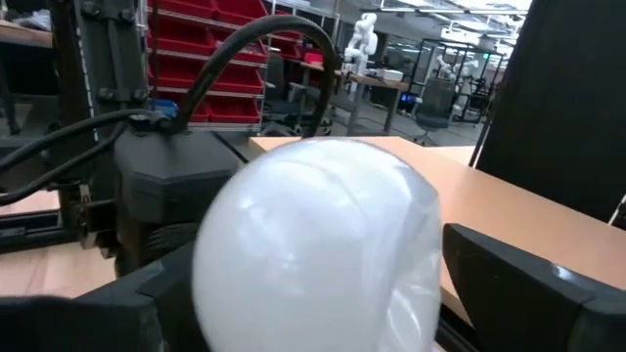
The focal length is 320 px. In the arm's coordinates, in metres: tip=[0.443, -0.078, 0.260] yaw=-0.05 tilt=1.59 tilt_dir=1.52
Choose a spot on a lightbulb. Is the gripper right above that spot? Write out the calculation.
Lightbulb: at (318, 245)
Spot straight below the gripper: below the picture
Offset right in the picture: about -0.011 m
Offset up in the picture: about -0.039 m, ignoring height (the point only appears above the landing spot because of the viewpoint)
Picture right, in the arm's axes = (cos(yaw), sin(yaw)) = (cos(-0.05), sin(-0.05)) = (0.999, -0.050)
Picture up, in the arm's axes = (-sin(yaw), cos(yaw)) = (0.050, 0.999)
Move = offset right * picture right + offset up * picture up = -0.011 * (0.999, -0.050) + (-0.039) * (0.050, 0.999) = (-0.013, -0.038) m
Target = tip + move = (0.443, -0.078) + (-0.013, -0.038) = (0.430, -0.116) m
Length of the move = sqrt((-0.013)^2 + (-0.038)^2) = 0.040 m
Lined up (within 0.02 m)? 0.040 >= 0.02, so no
